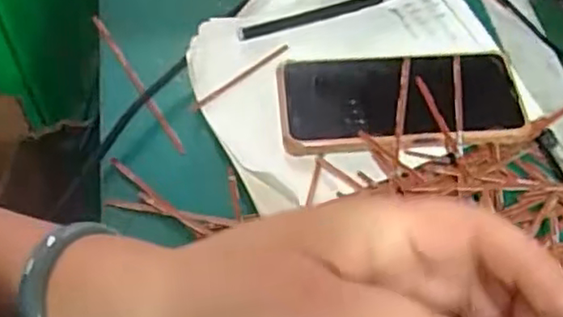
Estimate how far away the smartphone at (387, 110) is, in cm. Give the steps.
Edges: (279, 110), (518, 92)
True size parallel to the image plane ≈ 16.0 cm
Apparent size = √((518 - 279)² + (110 - 92)²) = 240 px
Focal length ≈ 630 px
Distance from the camera = focal length × true size / apparent size = 630 × 16.0 / 240 = 42.0 cm
